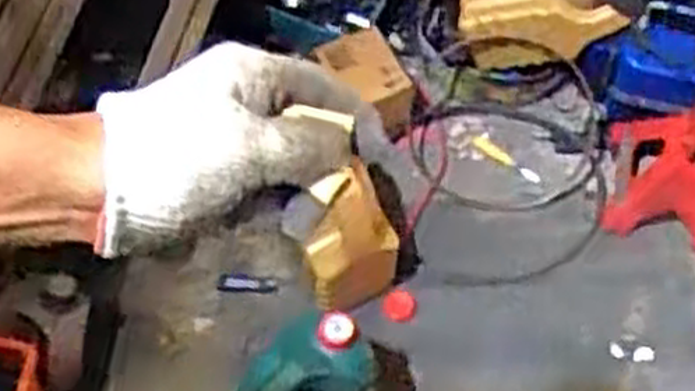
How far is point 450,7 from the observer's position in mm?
1637

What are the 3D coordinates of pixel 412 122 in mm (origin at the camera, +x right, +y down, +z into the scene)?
(102, -115, 1676)

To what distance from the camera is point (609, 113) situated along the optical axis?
1.597 metres

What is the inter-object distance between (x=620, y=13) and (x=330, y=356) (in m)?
0.630

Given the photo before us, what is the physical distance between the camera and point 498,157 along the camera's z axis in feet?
5.282

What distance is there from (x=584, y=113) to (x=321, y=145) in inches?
46.62

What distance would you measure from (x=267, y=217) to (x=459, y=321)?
1.047 meters

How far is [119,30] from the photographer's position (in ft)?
5.657

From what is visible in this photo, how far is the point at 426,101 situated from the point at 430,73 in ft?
0.161

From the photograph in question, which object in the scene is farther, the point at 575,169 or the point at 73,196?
the point at 575,169

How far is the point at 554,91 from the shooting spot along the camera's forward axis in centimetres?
159.8

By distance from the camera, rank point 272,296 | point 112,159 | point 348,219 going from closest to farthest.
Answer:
point 112,159 < point 348,219 < point 272,296

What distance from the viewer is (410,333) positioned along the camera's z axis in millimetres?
1505

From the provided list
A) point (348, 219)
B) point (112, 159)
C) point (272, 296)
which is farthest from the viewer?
point (272, 296)

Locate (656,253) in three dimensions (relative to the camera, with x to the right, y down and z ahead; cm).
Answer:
(45.7, 8.6, 156.4)

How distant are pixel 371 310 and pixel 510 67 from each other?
16.33 inches

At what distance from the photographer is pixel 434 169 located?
64.62 inches

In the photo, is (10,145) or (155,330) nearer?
(10,145)

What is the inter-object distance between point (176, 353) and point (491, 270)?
45.7 centimetres

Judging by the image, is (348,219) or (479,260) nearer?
(348,219)

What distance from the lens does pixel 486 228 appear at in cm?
158.4

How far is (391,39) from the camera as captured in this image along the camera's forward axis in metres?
1.680

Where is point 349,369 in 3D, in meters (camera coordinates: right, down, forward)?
(0.003, 0.200, 1.251)
